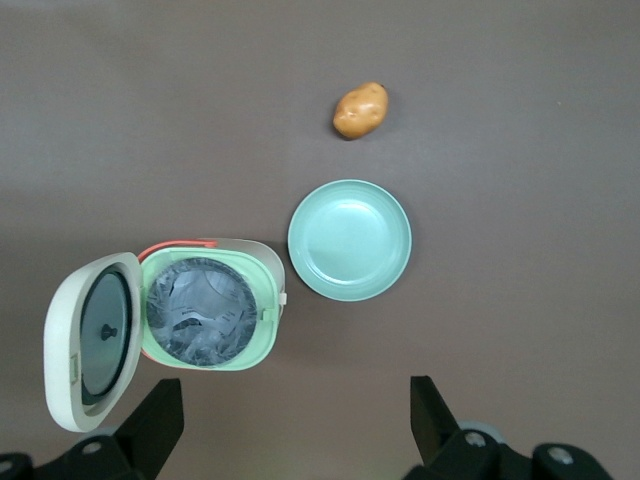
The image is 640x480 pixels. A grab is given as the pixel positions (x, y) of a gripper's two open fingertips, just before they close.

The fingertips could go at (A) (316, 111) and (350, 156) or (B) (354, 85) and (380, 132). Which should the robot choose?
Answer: B

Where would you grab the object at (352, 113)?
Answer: [[348, 87], [373, 138]]

